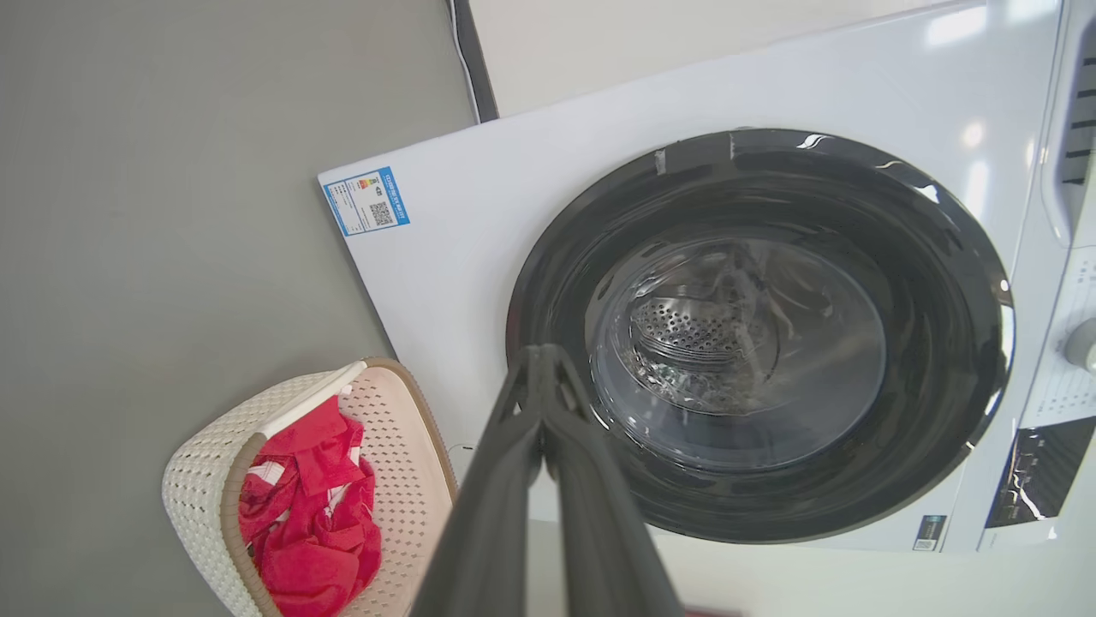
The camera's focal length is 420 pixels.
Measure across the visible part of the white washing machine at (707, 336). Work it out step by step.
True size ≈ 49.2 cm
Opposite edges: (707, 62), (707, 538)
Size in pixels = 538 − 62 = 476 px
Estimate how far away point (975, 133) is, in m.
0.299
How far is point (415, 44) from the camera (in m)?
0.752
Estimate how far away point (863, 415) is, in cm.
40.3
